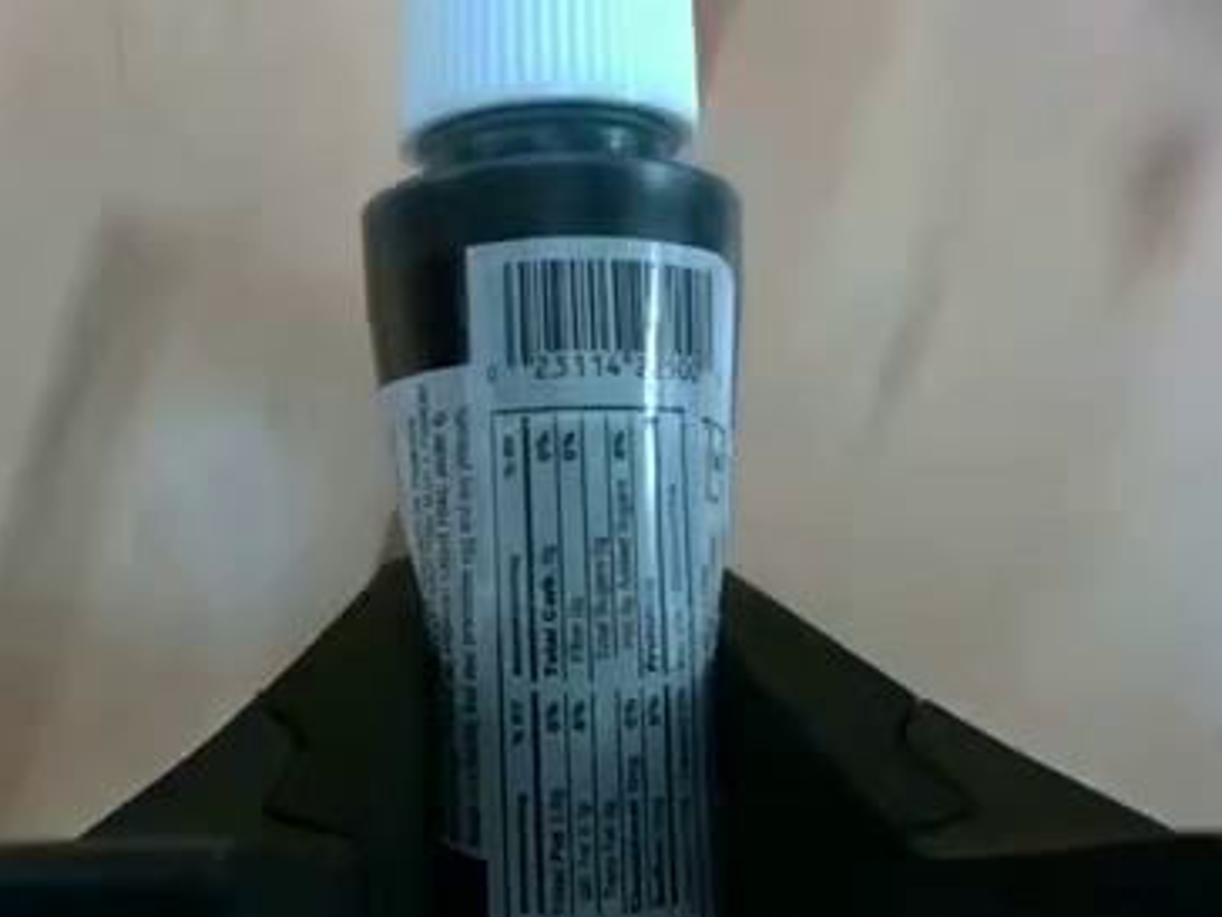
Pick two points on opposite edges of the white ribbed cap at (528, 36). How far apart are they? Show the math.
Real span ≈ 2.3 cm
Endpoints: (404, 41), (693, 30)
Span in the image = sqrt((693 - 404)^2 + (41 - 30)^2) = 289 px
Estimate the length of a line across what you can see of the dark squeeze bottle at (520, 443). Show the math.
Real span ≈ 2.7 cm
Endpoints: (394, 443), (730, 443)
Span in the image = 730 - 394 = 336 px
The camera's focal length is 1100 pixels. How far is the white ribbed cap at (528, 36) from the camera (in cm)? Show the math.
Depth = focal length * real span / span in the image = 1100 * 2.3 / 289 = 8.8 cm
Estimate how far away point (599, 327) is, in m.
0.080
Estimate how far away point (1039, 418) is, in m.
0.138
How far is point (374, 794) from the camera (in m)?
0.063
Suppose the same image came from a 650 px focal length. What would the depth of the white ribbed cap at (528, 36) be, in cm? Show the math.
Depth = focal length * real span / span in the image = 650 * 2.3 / 289 = 5.2 cm
